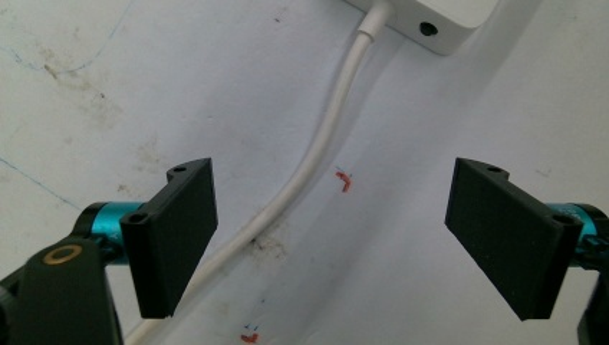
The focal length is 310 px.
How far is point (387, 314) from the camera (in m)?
0.16
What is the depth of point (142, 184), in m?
0.17
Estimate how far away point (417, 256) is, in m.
0.16
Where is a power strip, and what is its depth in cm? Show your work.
Pixel: (438, 22)
Opposite edges: (391, 27), (479, 27)
Size in pixels = 479 - 391 = 88 px
True size ≈ 4.2 cm
Distance from the camera = focal length * true size / size in pixels = 310 * 4.2 / 88 = 14.8 cm
